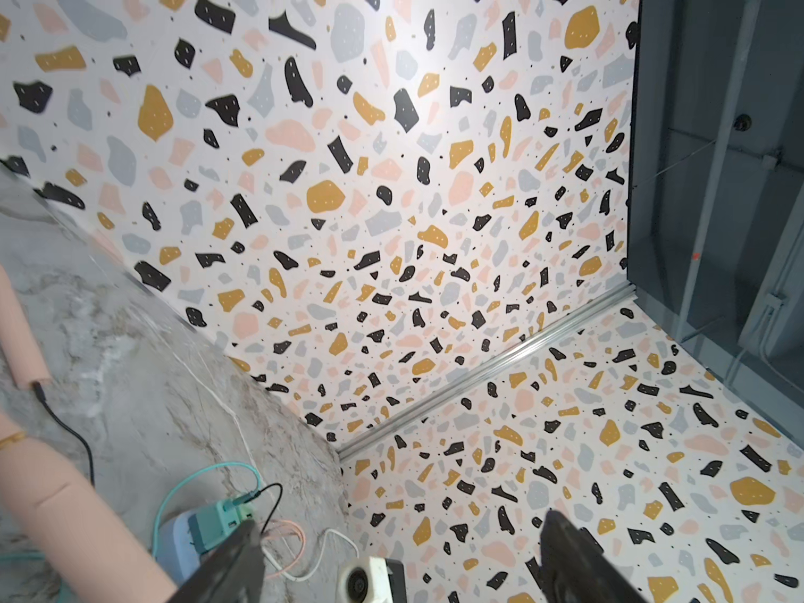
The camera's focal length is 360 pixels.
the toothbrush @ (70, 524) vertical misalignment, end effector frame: Down: 5.1 centimetres.
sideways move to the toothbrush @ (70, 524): Left: 14.1 centimetres.
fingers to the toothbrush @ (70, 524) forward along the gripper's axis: 4.1 centimetres.
